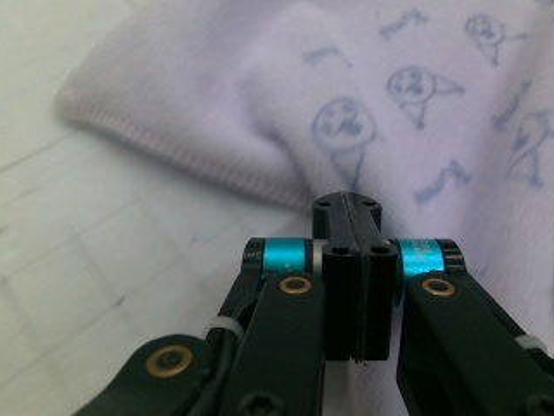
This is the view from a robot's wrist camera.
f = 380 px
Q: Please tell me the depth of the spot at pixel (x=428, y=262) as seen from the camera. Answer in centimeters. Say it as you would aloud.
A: Eight centimetres.
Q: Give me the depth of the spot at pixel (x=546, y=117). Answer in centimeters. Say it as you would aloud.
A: Thirteen centimetres.
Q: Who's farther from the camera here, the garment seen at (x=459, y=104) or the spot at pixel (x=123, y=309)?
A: The garment seen at (x=459, y=104).
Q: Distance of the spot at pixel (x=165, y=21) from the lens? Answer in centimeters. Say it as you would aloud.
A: Thirteen centimetres.
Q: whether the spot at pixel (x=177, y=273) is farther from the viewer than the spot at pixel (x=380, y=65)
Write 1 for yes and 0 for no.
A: 0
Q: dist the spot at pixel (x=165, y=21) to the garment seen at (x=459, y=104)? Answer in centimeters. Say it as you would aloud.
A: Eleven centimetres.
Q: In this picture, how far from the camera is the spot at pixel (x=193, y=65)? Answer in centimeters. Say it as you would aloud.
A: Twelve centimetres.
